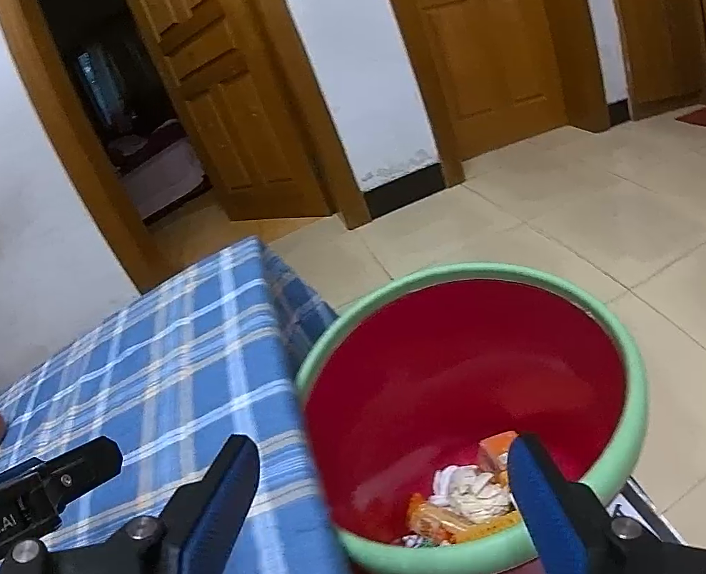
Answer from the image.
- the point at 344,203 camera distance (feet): 5.6
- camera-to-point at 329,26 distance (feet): 4.5
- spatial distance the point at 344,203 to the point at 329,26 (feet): 2.3
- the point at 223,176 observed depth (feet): 7.4
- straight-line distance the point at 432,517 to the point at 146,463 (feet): 0.9
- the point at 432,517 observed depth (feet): 1.2
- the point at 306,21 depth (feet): 4.4
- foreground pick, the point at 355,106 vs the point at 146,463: point at 146,463
